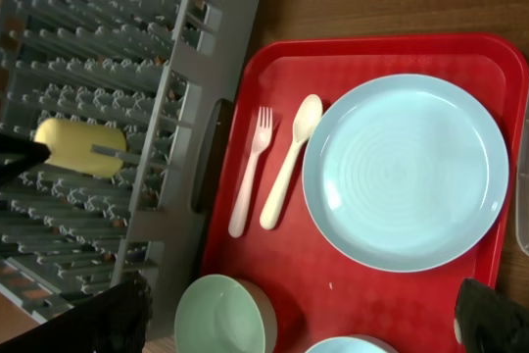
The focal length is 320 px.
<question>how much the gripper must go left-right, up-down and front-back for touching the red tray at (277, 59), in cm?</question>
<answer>Travel 3.5 cm to the left, 3.9 cm up and 34.6 cm forward.</answer>
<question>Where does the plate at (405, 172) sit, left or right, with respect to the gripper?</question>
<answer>For the plate at (405, 172), it's right.</answer>
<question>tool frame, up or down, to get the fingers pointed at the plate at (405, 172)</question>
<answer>For pointing at the plate at (405, 172), the required vertical shift in the gripper's frame is down.</answer>
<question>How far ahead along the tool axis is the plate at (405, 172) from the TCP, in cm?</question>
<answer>About 20.5 cm.</answer>
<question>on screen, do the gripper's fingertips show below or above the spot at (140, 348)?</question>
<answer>In the 2D image, the gripper's fingertips are above the spot at (140, 348).</answer>
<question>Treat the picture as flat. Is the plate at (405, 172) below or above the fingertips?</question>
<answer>In the picture, the plate at (405, 172) is above the fingertips.</answer>
